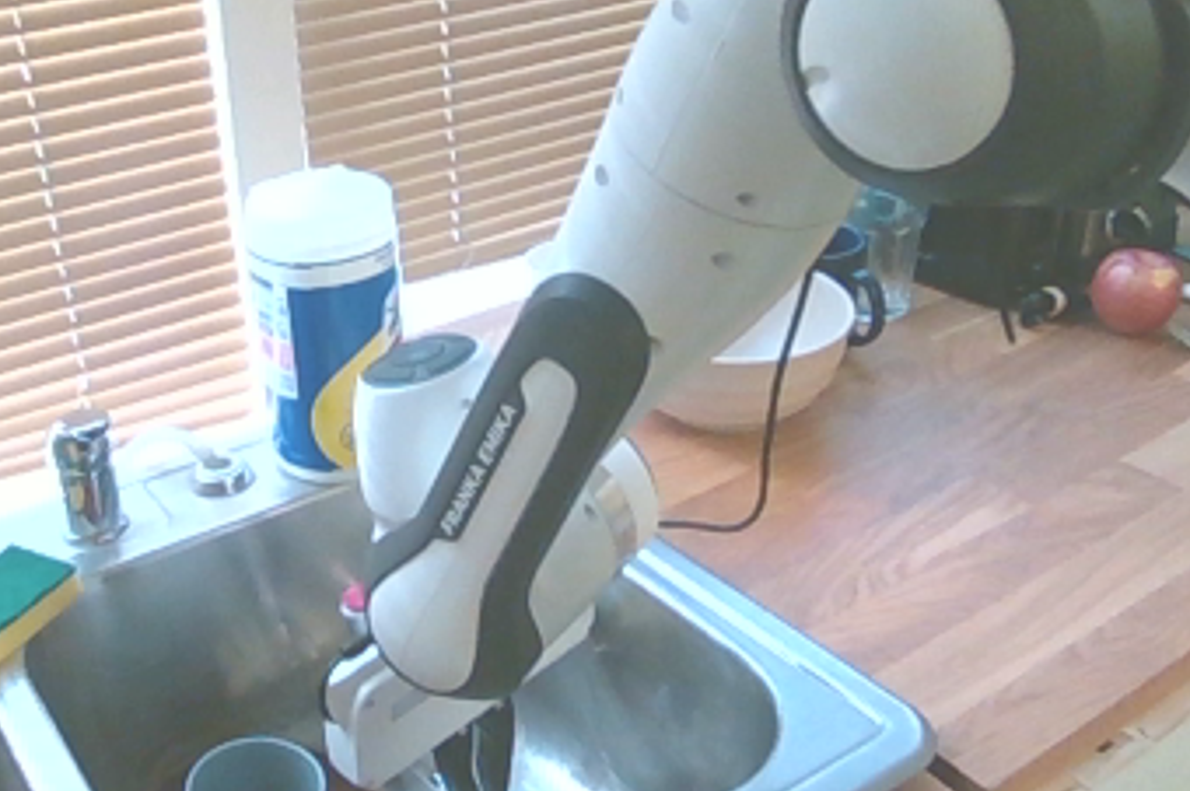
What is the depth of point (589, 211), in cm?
59.0
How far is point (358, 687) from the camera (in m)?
0.801
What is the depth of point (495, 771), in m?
0.904
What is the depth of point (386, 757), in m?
0.824
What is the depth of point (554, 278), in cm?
59.2
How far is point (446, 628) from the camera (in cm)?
65.7
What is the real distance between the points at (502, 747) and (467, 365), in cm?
29.6
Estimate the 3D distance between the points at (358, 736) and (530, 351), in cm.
32.8
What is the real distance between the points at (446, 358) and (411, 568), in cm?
13.8
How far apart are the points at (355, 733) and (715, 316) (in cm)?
37.3
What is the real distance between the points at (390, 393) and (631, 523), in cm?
14.6
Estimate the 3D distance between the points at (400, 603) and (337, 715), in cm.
17.4
